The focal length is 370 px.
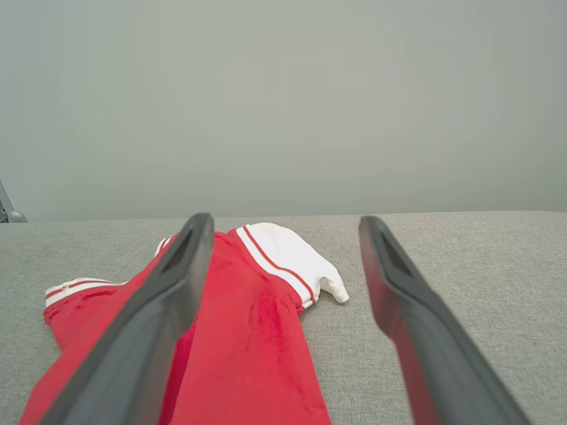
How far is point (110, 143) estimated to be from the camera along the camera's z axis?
0.701 meters

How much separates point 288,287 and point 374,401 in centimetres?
10.5

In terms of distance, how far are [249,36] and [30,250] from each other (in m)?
0.429

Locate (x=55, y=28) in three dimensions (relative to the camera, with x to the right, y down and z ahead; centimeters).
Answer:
(-39.8, -32.2, 60.3)

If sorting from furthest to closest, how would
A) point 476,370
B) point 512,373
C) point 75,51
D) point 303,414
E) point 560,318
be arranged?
point 75,51, point 560,318, point 512,373, point 303,414, point 476,370

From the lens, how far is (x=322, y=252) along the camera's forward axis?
389 mm

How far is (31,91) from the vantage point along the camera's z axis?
2.208 feet

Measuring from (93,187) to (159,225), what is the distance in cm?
37.8

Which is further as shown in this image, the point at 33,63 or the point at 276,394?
the point at 33,63

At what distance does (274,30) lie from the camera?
548 mm

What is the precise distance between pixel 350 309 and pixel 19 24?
733 mm

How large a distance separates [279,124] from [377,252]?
0.552 meters

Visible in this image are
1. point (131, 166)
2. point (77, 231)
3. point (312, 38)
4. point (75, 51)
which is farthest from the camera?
point (131, 166)

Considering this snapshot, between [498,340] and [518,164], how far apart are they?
417 millimetres

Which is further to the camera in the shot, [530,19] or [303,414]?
[530,19]

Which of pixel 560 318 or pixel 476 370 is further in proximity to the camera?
pixel 560 318

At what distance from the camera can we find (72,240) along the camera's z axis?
45.1 centimetres

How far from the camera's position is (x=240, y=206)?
719mm

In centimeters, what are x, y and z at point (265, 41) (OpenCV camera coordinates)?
(-2.8, -26.7, 55.9)

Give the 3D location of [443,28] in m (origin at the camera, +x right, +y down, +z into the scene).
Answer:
(0.228, -0.261, 0.510)

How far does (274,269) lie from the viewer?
340 millimetres

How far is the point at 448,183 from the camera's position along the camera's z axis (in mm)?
622

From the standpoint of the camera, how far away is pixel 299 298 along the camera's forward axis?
0.985 feet
